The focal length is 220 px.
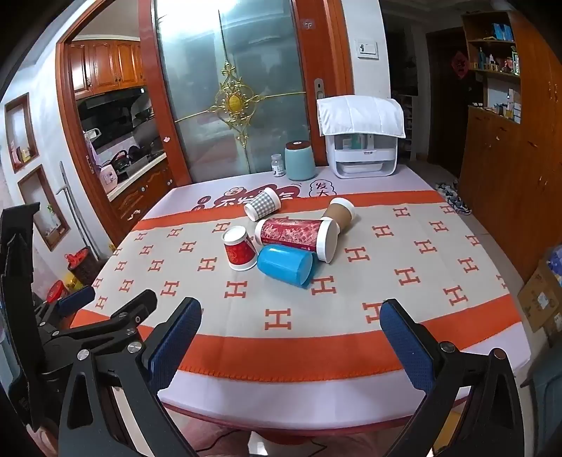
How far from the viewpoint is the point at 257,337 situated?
337 millimetres

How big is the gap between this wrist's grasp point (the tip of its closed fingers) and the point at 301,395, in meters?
0.224

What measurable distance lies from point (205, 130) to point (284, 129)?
361mm

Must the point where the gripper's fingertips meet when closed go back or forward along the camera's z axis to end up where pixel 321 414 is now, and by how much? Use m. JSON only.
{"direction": "forward", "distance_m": 0.097}

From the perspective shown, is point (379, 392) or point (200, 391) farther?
point (200, 391)

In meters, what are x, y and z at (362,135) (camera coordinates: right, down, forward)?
(0.254, -0.374, 0.669)

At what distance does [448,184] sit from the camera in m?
2.072

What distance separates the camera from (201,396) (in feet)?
0.840

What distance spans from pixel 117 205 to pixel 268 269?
156.7 centimetres

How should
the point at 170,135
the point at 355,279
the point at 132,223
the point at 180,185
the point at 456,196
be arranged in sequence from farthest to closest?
the point at 456,196 > the point at 132,223 > the point at 180,185 > the point at 170,135 > the point at 355,279

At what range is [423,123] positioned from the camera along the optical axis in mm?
2421

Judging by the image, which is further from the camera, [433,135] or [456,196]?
[433,135]

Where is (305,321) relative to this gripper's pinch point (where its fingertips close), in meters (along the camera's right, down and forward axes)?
(0.024, 0.101, 0.223)

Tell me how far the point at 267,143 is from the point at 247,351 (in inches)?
32.96

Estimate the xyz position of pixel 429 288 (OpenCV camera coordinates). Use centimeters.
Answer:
(27.2, 9.3, 35.2)

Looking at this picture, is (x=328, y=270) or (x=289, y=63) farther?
(x=289, y=63)

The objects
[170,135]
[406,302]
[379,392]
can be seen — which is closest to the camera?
[379,392]

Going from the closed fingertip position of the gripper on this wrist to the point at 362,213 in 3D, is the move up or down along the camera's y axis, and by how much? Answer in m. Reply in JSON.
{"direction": "up", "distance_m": 0.113}

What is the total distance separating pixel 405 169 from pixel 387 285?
2.098ft

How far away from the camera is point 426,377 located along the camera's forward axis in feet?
0.200

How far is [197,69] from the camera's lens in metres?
0.641

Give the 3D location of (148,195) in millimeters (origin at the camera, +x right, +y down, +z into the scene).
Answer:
(-1301, -412, 1632)

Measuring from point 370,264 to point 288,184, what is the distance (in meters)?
0.472

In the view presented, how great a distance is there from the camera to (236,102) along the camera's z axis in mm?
753

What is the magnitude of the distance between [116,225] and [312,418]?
166.6 cm

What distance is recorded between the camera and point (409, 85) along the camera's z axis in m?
2.118

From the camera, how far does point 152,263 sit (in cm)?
52.3
